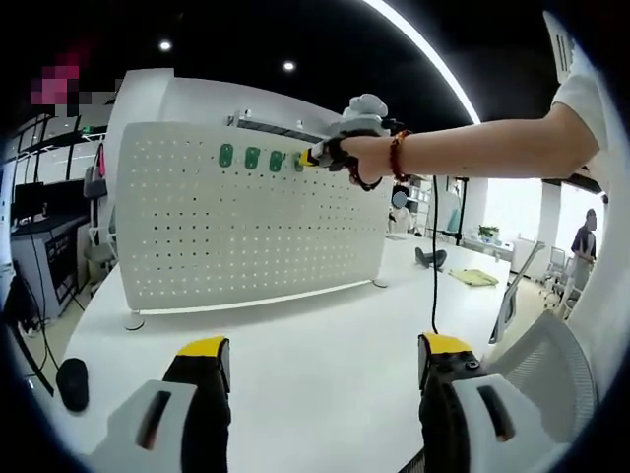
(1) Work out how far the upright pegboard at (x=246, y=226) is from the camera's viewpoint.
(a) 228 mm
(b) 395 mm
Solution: b
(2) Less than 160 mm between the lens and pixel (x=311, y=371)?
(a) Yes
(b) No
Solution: b
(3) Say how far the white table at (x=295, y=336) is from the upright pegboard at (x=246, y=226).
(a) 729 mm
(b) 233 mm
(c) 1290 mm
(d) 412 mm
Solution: b
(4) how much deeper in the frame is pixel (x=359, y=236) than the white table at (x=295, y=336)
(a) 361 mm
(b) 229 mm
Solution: b
